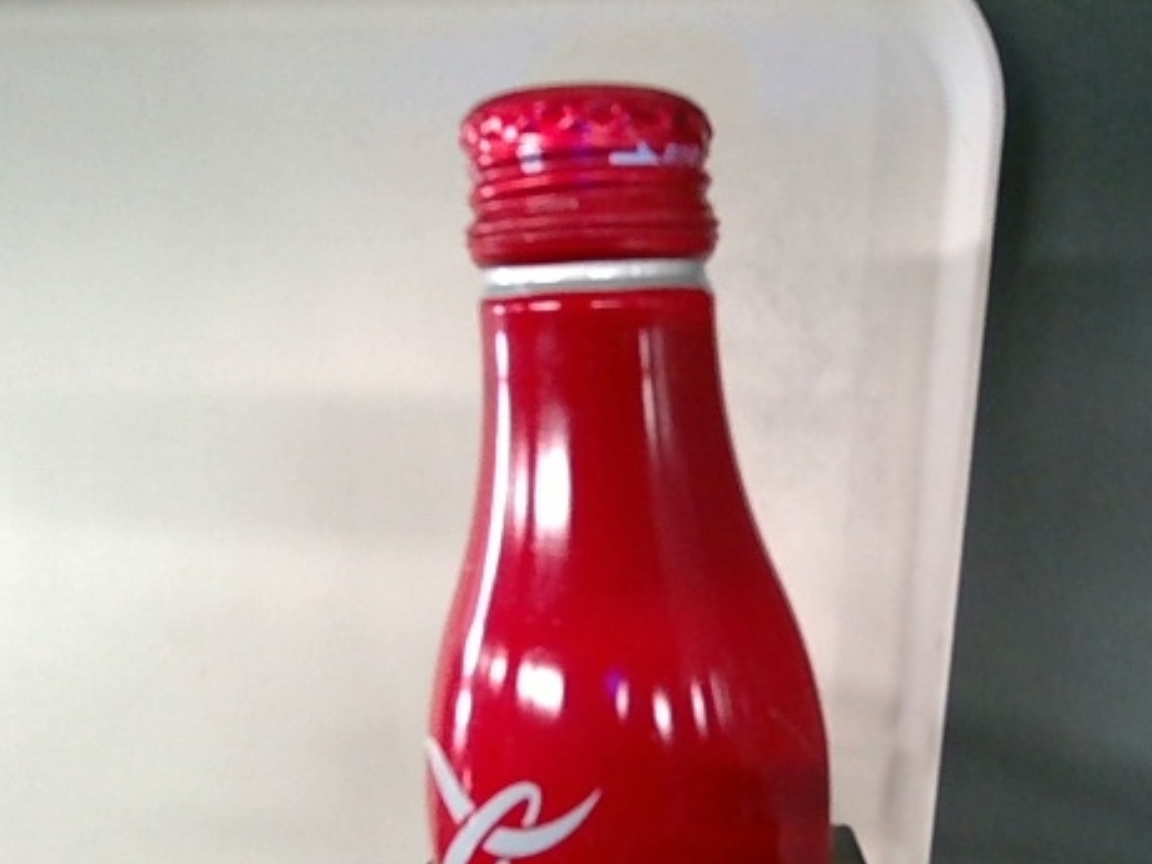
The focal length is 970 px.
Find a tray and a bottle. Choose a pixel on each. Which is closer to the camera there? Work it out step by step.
Tray: at (186, 286), depth ≈ 23.2 cm
Bottle: at (632, 782), depth ≈ 10.1 cm
Compare the depths: 10.1 < 23.2
Answer: bottle
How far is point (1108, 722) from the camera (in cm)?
20.8
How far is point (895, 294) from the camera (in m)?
0.198
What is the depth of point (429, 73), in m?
0.209
